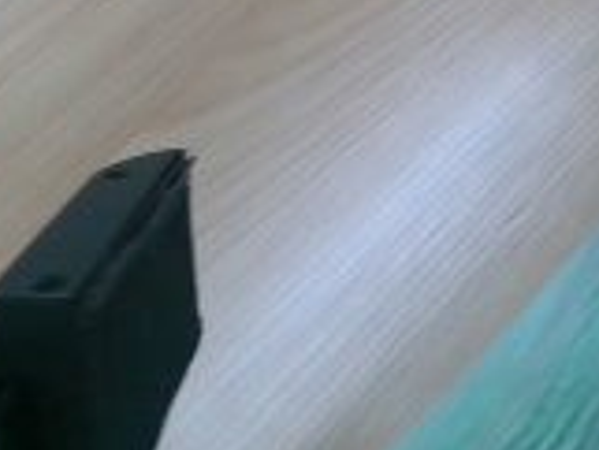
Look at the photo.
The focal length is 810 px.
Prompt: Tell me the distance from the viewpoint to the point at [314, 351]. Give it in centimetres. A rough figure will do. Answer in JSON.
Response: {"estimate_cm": 18}

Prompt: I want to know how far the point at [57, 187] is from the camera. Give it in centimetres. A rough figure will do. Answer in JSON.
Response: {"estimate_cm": 20}

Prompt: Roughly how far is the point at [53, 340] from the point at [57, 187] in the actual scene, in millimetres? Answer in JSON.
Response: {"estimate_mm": 130}

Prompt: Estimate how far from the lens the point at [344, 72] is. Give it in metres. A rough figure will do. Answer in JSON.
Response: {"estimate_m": 0.21}

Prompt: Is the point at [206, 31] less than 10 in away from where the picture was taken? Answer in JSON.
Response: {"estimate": true}

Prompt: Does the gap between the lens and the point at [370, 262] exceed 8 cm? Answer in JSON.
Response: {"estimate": true}

